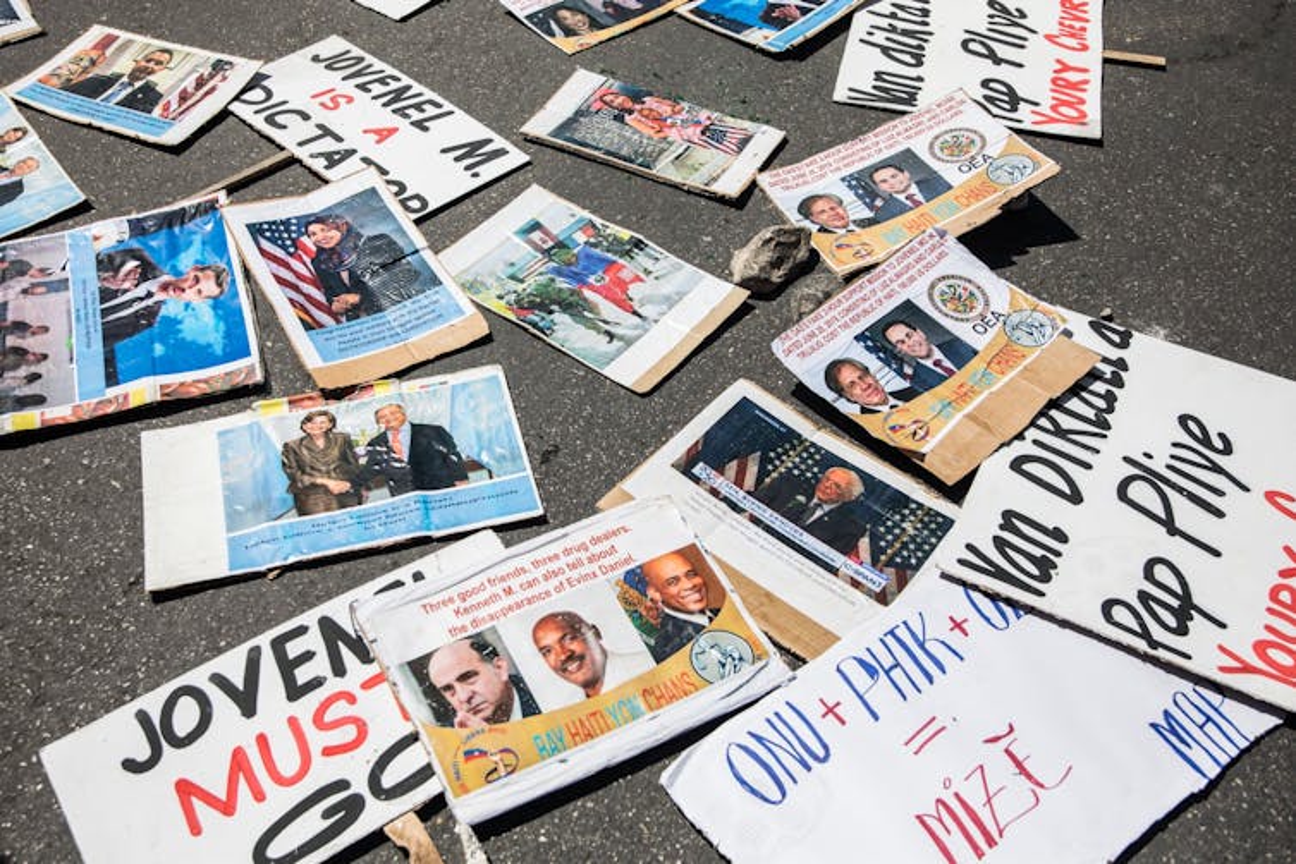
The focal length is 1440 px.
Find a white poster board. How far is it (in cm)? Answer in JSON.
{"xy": [372, 126], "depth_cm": 244.4}
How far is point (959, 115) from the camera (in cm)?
243.8
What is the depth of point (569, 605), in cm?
186.7
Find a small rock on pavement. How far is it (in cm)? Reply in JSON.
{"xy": [772, 260], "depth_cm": 222.1}
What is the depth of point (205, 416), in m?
2.072
